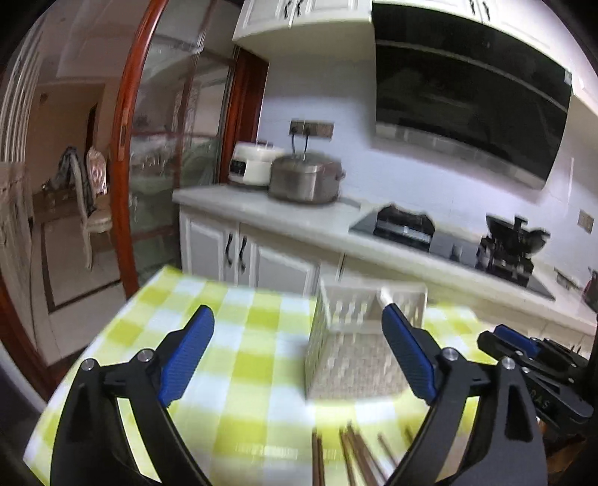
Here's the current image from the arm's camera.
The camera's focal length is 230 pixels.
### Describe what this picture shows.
A kitchen with white cabinets, a stove and cookers on the counter is seen behind a table with a checkered cloth, a pale basket and thin brown sticks, with black and blue gripper fingers in front.

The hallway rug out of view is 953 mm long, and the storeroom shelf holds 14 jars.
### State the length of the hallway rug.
953 mm

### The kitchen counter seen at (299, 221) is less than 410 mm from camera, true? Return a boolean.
false

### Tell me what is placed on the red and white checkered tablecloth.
The checkered tablecloth is yellow and white, not red and white, and a basket and some thin brown sticks are on it.

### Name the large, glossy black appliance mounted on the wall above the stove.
A range hood

